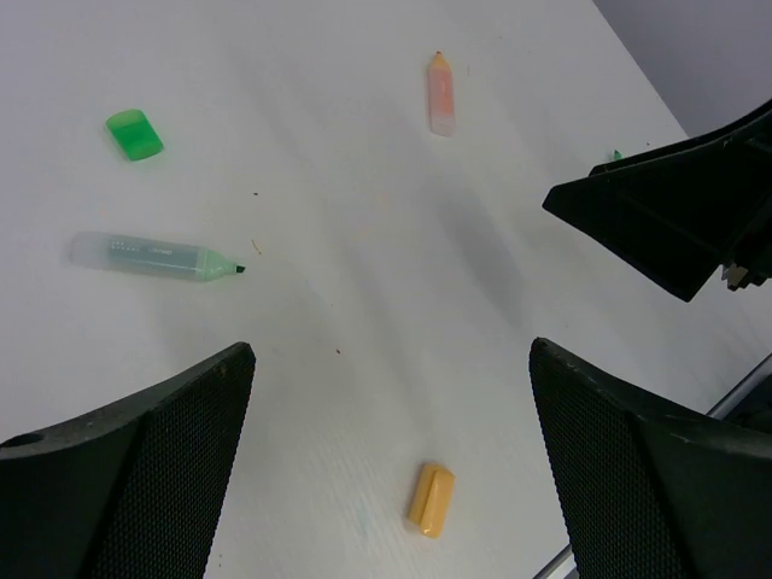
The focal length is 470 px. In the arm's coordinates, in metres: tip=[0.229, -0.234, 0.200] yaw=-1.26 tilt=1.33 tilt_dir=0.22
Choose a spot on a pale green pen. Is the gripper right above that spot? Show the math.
Pale green pen: pixel (98, 250)
Where the gripper would land: (291, 432)
Error right in the picture ≈ -0.136 m
Error up in the picture ≈ 0.107 m
Picture right, in the arm's axes = (cos(yaw), sin(yaw)) = (cos(-1.26), sin(-1.26)) = (0.306, -0.952)
Picture up, in the arm's axes = (-sin(yaw), cos(yaw)) = (0.952, 0.306)
Move = error right × picture right + error up × picture up = -0.136 × (0.306, -0.952) + 0.107 × (0.952, 0.306) = (0.060, 0.162) m
New position = tip + move = (0.229, -0.234) + (0.060, 0.162) = (0.289, -0.072) m
Length of the move = √(0.060² + 0.162²) = 0.173 m
Lined up (within 0.02 m)? 0.173 ≥ 0.02, so no
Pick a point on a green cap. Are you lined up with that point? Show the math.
Green cap: pixel (129, 126)
Where the gripper would land: (291, 432)
Error right in the picture ≈ -0.137 m
Error up in the picture ≈ 0.202 m
Picture right, in the arm's axes = (cos(yaw), sin(yaw)) = (cos(-1.26), sin(-1.26)) = (0.306, -0.952)
Picture up, in the arm's axes = (-sin(yaw), cos(yaw)) = (0.952, 0.306)
Move = error right × picture right + error up × picture up = -0.137 × (0.306, -0.952) + 0.202 × (0.952, 0.306) = (0.150, 0.192) m
New position = tip + move = (0.229, -0.234) + (0.150, 0.192) = (0.379, -0.042) m
Length of the move = √(0.150² + 0.192²) = 0.244 m
Lined up (within 0.02 m)? 0.244 ≥ 0.02, so no
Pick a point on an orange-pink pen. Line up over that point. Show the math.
Orange-pink pen: pixel (440, 77)
Where the gripper would land: (291, 432)
Error right in the picture ≈ 0.114 m
Error up in the picture ≈ 0.347 m
Picture right, in the arm's axes = (cos(yaw), sin(yaw)) = (cos(-1.26), sin(-1.26)) = (0.306, -0.952)
Picture up, in the arm's axes = (-sin(yaw), cos(yaw)) = (0.952, 0.306)
Move = error right × picture right + error up × picture up = 0.114 × (0.306, -0.952) + 0.347 × (0.952, 0.306) = (0.365, -0.002) m
New position = tip + move = (0.229, -0.234) + (0.365, -0.002) = (0.594, -0.236) m
Length of the move = √(0.365² + (-0.002)²) = 0.365 m
Lined up before the move (within 0.02 m)? 0.365 ≥ 0.02, so no
